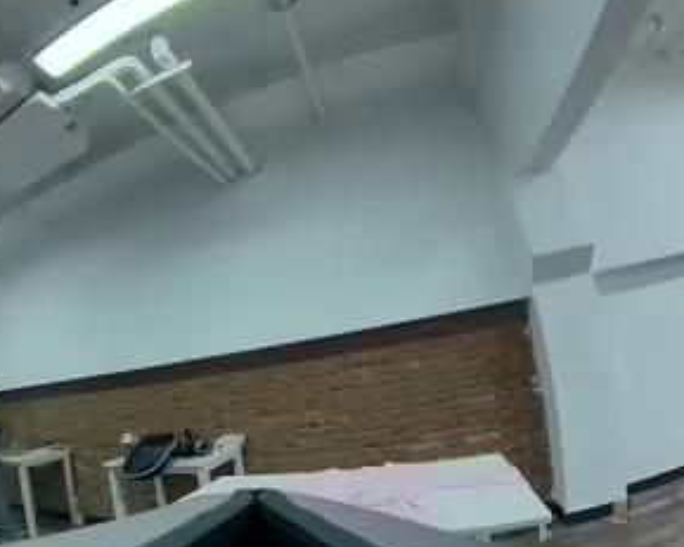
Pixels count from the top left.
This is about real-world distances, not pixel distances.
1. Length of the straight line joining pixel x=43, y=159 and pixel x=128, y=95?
0.82 meters
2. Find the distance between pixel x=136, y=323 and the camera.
2.54 meters
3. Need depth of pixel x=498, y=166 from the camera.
2.39 meters
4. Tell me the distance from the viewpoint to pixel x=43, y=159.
1.80 meters
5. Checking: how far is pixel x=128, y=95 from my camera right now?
1.64 meters
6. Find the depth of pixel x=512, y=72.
1.87 meters
